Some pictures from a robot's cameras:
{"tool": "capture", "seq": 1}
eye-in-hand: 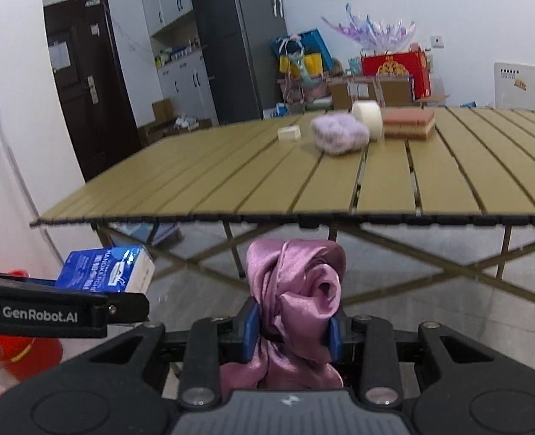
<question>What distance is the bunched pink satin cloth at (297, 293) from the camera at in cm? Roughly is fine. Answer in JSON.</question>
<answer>{"estimate_cm": 13}</answer>
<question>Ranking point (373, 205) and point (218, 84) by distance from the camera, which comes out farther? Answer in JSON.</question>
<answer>{"estimate": "point (218, 84)"}</answer>
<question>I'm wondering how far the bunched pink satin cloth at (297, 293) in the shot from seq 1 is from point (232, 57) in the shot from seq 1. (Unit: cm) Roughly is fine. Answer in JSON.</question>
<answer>{"estimate_cm": 248}</answer>
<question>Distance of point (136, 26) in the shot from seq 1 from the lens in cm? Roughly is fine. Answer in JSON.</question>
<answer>{"estimate_cm": 301}</answer>
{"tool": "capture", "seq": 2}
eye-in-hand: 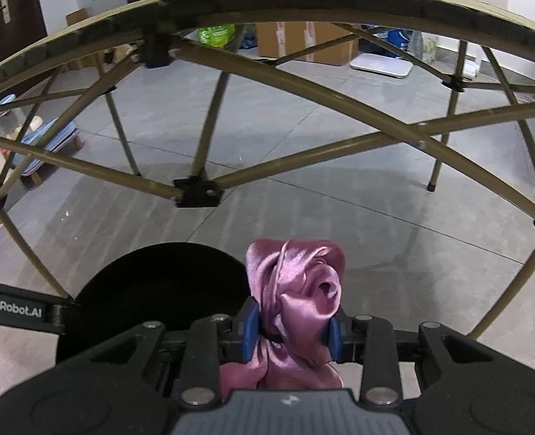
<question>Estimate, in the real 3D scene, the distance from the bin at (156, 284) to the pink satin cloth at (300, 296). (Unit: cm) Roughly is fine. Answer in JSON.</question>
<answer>{"estimate_cm": 26}</answer>
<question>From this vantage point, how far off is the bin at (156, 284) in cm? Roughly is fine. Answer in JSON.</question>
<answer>{"estimate_cm": 34}</answer>
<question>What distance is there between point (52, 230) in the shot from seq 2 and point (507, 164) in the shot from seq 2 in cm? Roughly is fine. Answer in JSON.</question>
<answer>{"estimate_cm": 145}</answer>
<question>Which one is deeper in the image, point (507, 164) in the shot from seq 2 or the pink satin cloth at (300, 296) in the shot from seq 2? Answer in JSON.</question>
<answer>{"estimate": "point (507, 164) in the shot from seq 2"}</answer>
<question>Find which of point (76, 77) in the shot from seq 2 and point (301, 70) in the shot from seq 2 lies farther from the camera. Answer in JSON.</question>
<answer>{"estimate": "point (76, 77) in the shot from seq 2"}</answer>
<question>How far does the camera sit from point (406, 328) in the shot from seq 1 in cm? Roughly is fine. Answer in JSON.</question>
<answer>{"estimate_cm": 70}</answer>
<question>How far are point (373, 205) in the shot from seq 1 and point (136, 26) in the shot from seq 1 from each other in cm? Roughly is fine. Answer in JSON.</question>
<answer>{"estimate_cm": 396}</answer>
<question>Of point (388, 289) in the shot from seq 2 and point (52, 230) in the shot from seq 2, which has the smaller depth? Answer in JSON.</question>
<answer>{"estimate": "point (388, 289) in the shot from seq 2"}</answer>
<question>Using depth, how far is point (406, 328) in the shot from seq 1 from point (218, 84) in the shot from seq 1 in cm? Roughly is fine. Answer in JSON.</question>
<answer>{"estimate_cm": 239}</answer>
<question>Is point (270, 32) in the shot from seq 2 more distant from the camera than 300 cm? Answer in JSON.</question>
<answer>{"estimate": false}</answer>
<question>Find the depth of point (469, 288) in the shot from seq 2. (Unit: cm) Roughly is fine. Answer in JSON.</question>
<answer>{"estimate_cm": 53}</answer>
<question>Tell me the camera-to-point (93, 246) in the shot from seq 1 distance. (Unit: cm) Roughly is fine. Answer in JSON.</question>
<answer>{"estimate_cm": 111}</answer>
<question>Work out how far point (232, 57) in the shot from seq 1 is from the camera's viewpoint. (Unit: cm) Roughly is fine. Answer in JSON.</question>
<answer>{"estimate_cm": 222}</answer>
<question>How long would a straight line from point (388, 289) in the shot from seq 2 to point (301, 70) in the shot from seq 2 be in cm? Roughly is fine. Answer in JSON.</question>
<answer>{"estimate_cm": 123}</answer>
